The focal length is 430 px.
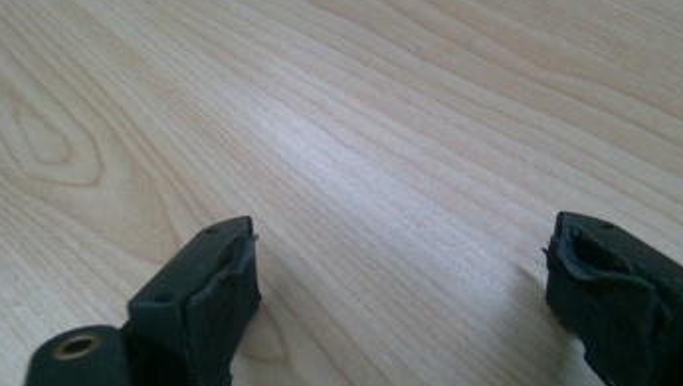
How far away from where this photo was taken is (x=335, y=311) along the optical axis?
10.2 centimetres

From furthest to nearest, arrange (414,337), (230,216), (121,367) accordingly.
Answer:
(230,216)
(414,337)
(121,367)

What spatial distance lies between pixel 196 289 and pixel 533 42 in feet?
0.455

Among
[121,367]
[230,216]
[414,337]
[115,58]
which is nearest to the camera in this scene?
[121,367]

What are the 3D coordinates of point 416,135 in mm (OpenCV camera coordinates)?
(23, -17, 130)

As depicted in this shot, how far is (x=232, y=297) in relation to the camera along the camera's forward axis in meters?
0.077

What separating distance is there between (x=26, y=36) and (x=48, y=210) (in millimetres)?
81

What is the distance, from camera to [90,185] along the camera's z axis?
127mm

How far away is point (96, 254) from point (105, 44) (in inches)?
3.31

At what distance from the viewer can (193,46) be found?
0.157 m

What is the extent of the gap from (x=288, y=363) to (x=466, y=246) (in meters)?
0.052

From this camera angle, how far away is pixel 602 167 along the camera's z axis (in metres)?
0.120

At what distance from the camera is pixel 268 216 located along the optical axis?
11.8cm

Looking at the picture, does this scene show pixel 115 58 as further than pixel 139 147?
Yes

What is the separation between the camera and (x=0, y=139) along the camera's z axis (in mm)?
138

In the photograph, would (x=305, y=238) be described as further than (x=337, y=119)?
No

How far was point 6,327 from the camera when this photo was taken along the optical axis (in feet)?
0.347

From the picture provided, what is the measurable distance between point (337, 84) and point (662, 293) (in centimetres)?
10.9

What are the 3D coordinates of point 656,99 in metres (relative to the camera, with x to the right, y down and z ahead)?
(0.100, -0.030, 0.131)

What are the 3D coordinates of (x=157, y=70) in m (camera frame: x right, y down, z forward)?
(-0.062, -0.041, 0.151)

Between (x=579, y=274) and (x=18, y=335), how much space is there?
0.406 ft

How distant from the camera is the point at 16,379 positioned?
0.326ft

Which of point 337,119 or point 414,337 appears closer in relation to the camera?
point 414,337
